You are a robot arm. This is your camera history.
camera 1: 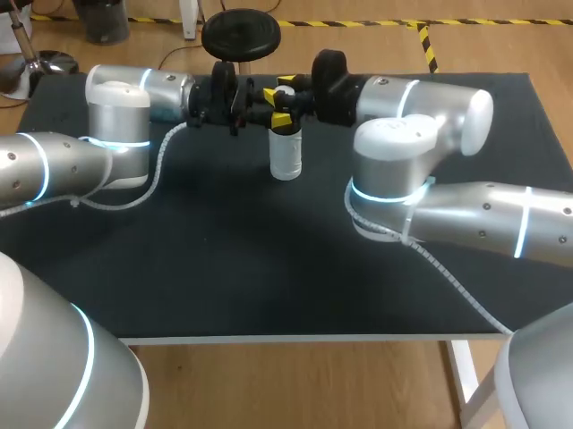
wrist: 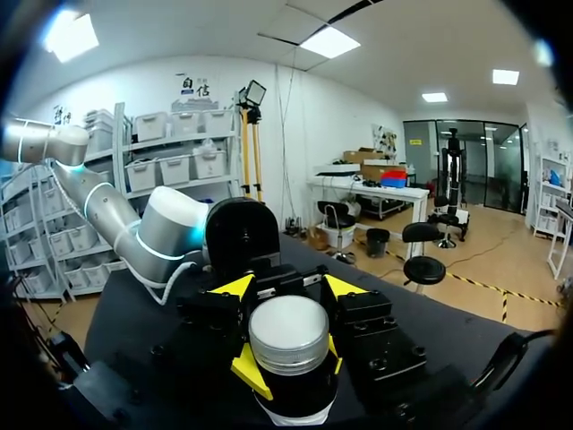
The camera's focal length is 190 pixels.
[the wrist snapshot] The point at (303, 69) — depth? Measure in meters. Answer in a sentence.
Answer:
The point at (303, 69) sits 2.38 m from the camera.
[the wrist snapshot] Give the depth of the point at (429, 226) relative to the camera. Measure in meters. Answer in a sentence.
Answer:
The scene depth at the point at (429, 226) is 1.07 m.
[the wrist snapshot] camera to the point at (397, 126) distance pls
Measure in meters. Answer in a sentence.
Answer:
From the lens, the point at (397, 126) is about 4.28 m away.
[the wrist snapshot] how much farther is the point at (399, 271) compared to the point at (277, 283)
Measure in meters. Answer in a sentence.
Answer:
From the viewpoint, the point at (399, 271) is farther than the point at (277, 283) by approximately 1.40 m.
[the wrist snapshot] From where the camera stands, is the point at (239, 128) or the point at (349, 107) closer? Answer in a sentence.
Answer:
Depth-wise, of the point at (239, 128) and the point at (349, 107), the nearer is the point at (239, 128).
